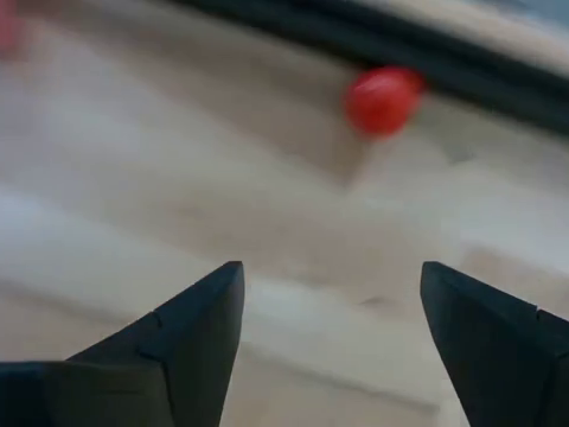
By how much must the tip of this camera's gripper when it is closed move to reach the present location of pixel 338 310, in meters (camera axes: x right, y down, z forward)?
(0.007, 0.024, 0.062)

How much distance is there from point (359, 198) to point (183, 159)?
0.078m

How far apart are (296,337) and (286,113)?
98 millimetres

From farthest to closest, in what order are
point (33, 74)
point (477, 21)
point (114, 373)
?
point (33, 74)
point (477, 21)
point (114, 373)

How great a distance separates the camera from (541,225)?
0.162 metres

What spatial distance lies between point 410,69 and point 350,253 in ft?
0.261

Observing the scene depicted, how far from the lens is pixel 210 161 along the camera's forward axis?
169 millimetres

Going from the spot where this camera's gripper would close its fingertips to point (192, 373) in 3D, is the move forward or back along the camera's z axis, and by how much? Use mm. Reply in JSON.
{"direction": "back", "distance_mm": 41}

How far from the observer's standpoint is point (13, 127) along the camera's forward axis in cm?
17.3

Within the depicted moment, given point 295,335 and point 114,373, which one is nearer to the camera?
point 114,373

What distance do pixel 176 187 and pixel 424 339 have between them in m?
0.129

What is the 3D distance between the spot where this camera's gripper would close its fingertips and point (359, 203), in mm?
64

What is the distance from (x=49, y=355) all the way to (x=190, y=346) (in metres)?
0.151

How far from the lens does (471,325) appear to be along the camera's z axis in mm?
80

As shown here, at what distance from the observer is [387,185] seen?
0.541 ft

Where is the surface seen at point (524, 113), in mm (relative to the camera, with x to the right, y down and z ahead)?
(98, -41, 151)

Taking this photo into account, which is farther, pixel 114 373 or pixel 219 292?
pixel 219 292

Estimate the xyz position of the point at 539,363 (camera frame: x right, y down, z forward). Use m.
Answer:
(0.042, 0.025, 0.060)

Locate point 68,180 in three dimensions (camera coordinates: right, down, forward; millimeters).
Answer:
(-94, -14, 173)

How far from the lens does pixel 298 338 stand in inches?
6.78

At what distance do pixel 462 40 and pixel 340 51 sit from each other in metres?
0.048

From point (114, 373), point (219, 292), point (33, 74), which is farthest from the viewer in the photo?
point (33, 74)

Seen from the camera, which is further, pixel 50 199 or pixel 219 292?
pixel 50 199

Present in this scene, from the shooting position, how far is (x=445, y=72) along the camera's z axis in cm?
14.8

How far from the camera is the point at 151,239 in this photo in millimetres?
173

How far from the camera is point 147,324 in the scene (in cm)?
7.0

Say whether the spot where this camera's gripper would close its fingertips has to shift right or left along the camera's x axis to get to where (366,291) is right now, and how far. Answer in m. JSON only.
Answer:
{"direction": "right", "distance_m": 0.020}
